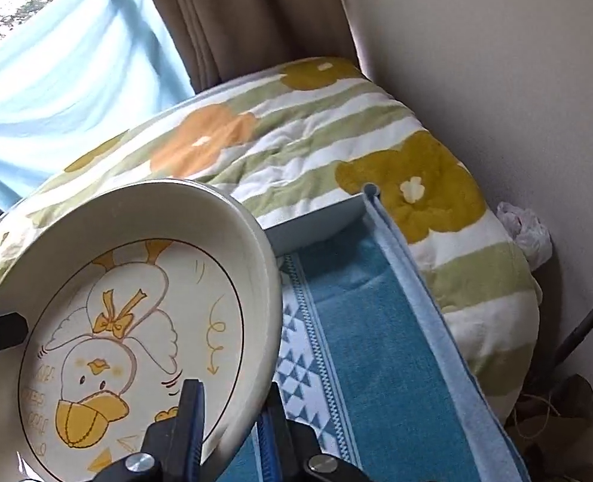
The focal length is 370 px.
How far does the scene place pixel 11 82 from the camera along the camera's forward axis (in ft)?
3.346

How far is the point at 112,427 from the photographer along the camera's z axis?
12.7 centimetres

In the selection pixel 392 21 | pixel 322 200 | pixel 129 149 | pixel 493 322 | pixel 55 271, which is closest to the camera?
pixel 55 271

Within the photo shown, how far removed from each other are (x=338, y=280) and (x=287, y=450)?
238 mm

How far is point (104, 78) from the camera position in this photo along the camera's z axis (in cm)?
118.3

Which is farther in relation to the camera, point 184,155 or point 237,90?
point 237,90

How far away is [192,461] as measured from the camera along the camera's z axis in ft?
0.237

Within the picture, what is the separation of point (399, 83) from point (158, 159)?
0.713m

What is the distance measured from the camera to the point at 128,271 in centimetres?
17.2

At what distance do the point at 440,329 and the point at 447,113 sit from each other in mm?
738

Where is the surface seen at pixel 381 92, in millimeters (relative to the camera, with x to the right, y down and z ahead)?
(218, -363, 835)

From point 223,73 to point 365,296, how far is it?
110.6 centimetres

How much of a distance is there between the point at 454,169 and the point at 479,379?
34.0 cm

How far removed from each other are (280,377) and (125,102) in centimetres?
136.2

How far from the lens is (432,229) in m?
0.534

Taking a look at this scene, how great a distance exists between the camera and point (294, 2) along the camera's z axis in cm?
102.3

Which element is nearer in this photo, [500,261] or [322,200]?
[500,261]

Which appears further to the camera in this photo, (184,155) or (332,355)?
(184,155)

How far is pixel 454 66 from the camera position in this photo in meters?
0.675

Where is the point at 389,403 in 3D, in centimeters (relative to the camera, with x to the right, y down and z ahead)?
(6.9, 11.0, 23.5)

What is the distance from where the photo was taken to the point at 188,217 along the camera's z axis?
0.535ft

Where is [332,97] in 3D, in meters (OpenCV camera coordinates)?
(0.100, -0.357, 0.864)

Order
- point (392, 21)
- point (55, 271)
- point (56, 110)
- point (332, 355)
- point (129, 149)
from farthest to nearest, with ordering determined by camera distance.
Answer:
point (56, 110) → point (129, 149) → point (392, 21) → point (332, 355) → point (55, 271)
